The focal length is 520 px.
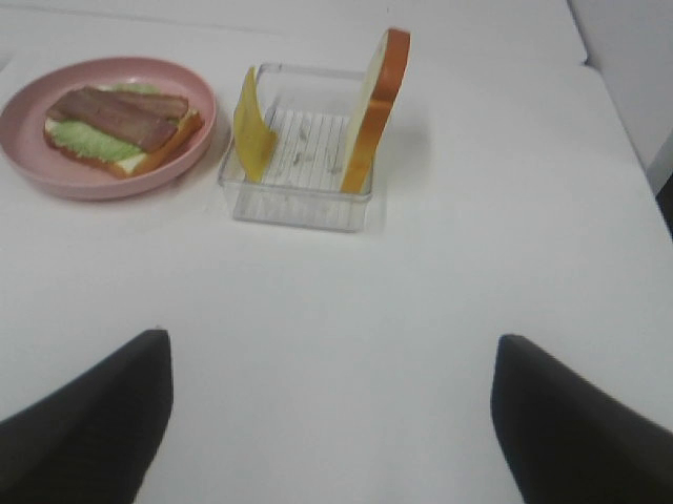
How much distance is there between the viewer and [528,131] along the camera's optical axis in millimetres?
572

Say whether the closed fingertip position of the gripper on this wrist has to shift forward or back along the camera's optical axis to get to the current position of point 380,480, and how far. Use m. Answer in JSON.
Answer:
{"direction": "forward", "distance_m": 0.214}

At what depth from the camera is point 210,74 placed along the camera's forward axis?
24.51 inches

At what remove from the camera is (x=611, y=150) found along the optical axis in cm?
55.5

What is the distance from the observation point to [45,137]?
1.670ft

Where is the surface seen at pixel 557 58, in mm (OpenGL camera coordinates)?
(280, 223, -672)

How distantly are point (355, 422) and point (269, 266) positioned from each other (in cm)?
14.8

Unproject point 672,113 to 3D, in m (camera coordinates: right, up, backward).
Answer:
(0.323, 0.116, -0.512)

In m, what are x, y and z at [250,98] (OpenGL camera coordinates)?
(-0.083, 0.131, -0.509)

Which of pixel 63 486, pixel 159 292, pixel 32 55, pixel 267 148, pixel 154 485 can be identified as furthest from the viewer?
pixel 32 55

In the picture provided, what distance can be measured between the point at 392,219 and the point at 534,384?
0.382 meters

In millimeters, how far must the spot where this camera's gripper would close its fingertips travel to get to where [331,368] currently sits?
271

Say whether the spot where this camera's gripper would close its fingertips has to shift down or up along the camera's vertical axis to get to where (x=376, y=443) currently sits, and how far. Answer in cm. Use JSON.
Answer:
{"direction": "down", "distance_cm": 10.7}

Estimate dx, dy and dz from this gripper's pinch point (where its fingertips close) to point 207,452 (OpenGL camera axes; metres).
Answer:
(-0.084, -0.110, -0.221)

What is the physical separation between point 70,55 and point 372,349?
0.517m

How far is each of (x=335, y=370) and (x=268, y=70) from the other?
33.6cm

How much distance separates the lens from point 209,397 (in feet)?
1.197

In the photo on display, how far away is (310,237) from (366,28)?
372 millimetres

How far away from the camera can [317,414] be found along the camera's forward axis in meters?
0.360

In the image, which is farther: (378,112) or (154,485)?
(378,112)

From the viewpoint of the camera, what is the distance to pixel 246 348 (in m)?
0.390

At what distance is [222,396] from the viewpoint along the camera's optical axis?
1.200ft

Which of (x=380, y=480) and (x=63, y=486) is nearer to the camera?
(x=63, y=486)

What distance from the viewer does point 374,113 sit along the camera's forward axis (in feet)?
1.410

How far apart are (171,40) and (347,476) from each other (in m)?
0.558

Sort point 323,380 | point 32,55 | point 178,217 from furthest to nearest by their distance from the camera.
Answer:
point 32,55
point 178,217
point 323,380

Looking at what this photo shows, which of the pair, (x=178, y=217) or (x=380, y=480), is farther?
(x=178, y=217)
